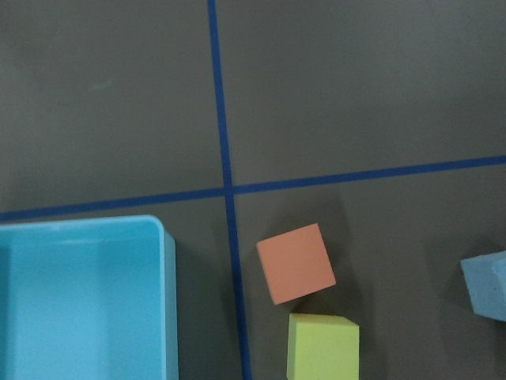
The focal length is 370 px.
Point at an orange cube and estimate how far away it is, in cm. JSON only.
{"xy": [294, 257], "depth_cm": 35.7}
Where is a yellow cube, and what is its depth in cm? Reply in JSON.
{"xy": [322, 340], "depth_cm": 34.5}
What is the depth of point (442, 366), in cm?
39.8
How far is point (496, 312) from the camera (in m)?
0.372
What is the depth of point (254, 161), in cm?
43.1
